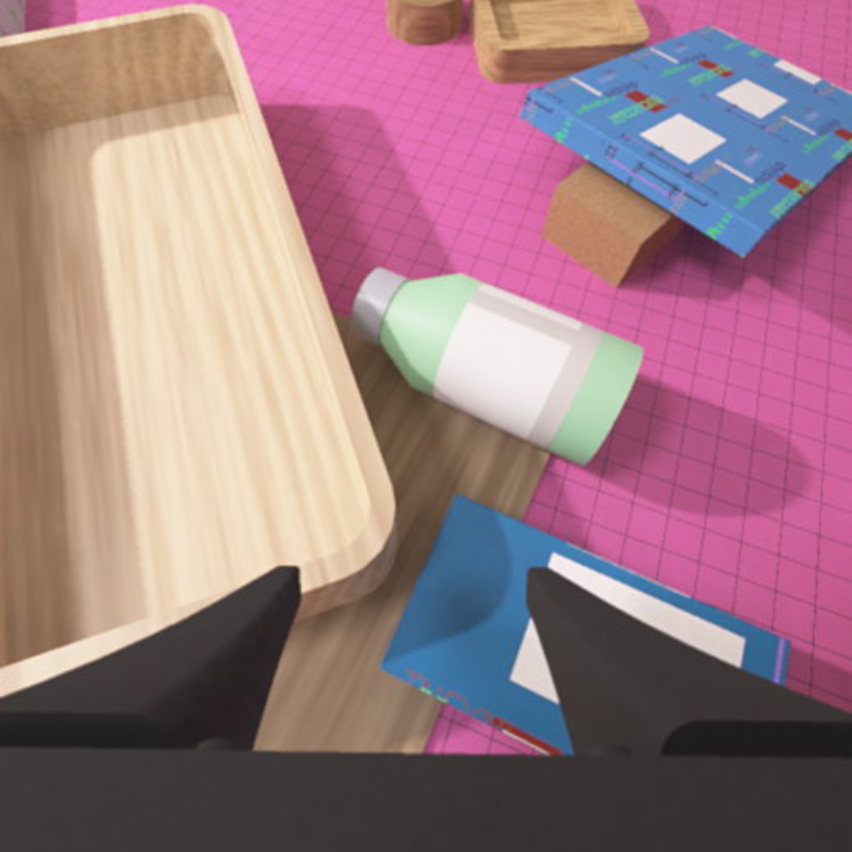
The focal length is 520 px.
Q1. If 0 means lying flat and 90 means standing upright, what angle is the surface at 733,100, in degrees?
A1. 12

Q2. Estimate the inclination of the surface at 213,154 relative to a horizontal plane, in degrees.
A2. 0

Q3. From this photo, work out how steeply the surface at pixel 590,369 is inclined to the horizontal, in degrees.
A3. 11

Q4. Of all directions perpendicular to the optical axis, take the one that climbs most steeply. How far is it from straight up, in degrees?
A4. 65

